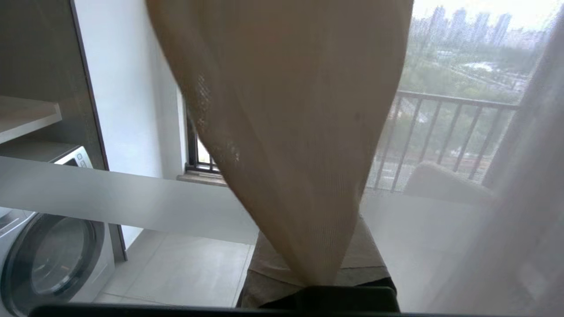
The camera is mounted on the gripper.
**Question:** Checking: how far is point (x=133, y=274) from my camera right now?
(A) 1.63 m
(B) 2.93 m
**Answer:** (A)

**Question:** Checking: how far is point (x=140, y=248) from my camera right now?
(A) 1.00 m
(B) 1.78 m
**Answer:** (B)

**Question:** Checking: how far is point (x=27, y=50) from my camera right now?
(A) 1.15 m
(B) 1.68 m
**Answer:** (A)

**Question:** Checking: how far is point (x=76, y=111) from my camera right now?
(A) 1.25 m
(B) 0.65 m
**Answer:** (A)

